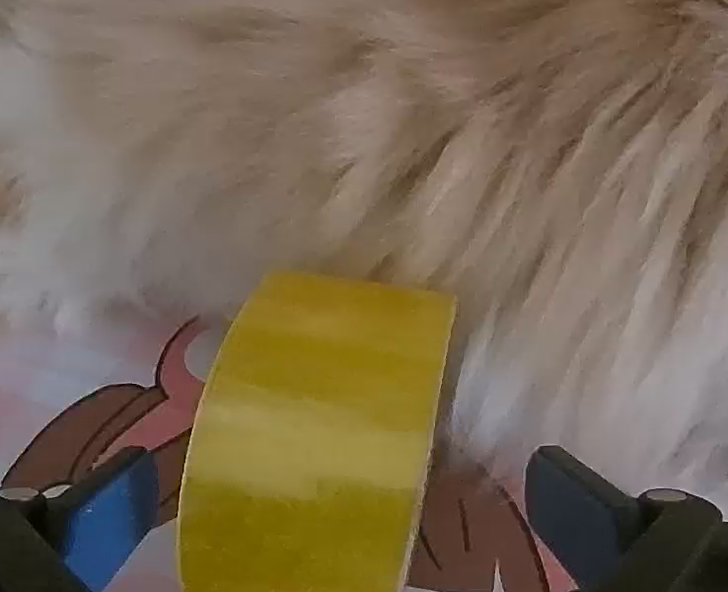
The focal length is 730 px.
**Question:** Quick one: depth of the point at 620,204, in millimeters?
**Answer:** I'd say 161 mm.

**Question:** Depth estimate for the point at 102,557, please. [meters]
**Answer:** It's 0.102 m away.

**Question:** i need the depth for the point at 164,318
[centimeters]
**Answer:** About 24.4 cm from the camera.

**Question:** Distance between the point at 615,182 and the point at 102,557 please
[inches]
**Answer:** They're about 5.2 in apart.

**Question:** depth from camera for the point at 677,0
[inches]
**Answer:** Looks like 7.5 in.

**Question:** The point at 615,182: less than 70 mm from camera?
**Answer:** No.

